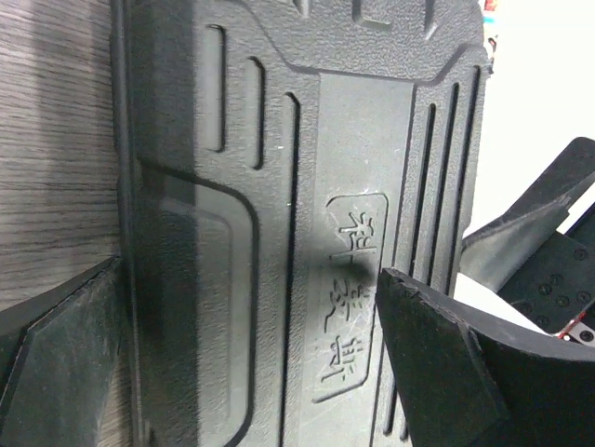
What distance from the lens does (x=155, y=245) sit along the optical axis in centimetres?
10.5

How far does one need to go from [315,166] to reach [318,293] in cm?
4.3

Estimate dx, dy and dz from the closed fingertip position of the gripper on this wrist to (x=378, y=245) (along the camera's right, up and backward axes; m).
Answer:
(0.045, 0.011, -0.002)

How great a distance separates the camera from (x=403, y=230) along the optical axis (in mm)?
158

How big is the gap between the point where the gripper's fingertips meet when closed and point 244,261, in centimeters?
3.3

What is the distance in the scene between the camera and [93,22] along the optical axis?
13.5 centimetres

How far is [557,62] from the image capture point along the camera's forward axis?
70.7cm

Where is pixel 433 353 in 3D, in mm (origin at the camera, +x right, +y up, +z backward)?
(33, -32, -100)

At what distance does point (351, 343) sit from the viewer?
153 millimetres

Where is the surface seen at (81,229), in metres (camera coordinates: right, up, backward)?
(-0.081, -0.002, -0.143)

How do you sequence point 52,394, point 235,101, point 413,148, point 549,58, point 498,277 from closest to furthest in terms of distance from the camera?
point 52,394 < point 235,101 < point 413,148 < point 498,277 < point 549,58

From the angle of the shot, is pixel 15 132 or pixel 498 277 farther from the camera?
pixel 498 277

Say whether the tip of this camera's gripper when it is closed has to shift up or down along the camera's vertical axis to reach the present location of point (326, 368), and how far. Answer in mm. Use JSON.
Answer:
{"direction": "down", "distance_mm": 34}

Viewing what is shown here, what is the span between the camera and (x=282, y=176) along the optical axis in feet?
0.388

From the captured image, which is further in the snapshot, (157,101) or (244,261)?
(244,261)

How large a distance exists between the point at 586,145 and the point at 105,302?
259 mm

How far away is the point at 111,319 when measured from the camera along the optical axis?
116 mm

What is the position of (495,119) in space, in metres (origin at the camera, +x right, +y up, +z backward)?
(0.358, 0.188, -0.757)

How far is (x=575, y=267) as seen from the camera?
0.231 metres

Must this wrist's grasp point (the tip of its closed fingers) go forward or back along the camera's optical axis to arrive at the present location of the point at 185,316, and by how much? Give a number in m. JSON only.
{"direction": "back", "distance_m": 0.039}

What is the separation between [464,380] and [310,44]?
0.094 metres

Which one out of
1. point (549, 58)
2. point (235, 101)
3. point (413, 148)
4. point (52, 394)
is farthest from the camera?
point (549, 58)

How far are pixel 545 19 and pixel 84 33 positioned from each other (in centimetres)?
81.0

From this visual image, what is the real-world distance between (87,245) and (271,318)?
77 mm

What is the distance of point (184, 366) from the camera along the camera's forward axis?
0.112 metres

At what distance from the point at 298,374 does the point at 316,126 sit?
8.4 cm

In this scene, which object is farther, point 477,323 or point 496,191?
point 496,191
